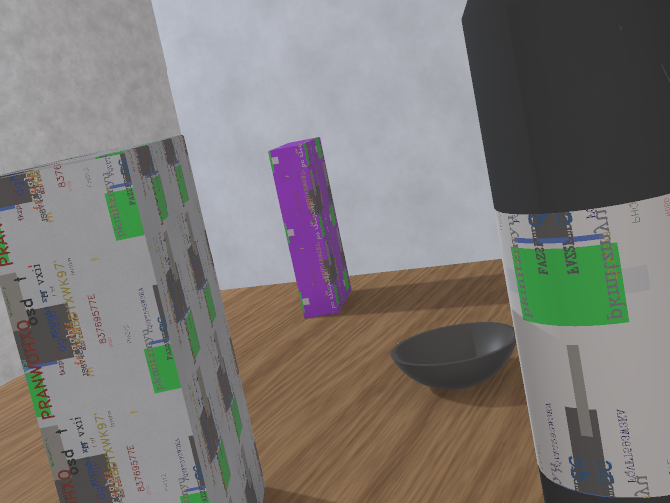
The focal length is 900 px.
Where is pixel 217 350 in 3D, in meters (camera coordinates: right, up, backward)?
(-0.060, -0.051, -0.462)

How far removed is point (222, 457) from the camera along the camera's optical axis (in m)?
0.42

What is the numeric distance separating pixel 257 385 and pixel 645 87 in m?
0.47

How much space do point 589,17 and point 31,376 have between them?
0.25 metres

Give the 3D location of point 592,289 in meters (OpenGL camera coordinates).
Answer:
(0.096, -0.014, -0.334)

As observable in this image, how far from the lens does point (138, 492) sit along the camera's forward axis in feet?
1.21

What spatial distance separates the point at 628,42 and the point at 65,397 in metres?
0.25

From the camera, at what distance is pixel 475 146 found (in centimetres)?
109.4

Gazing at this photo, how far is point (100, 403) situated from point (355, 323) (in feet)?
1.65

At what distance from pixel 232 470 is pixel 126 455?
0.265 ft

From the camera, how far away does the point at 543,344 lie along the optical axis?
1.164 feet

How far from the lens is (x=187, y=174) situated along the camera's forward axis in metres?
0.48

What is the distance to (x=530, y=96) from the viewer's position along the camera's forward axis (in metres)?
0.33

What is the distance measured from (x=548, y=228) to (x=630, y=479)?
4.05 inches

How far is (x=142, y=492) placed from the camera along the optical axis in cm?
36.9

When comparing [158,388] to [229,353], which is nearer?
[158,388]

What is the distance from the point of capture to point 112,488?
1.210 ft

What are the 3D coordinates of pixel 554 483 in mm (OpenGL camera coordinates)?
(91, -96, -373)

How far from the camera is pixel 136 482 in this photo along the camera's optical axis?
368mm
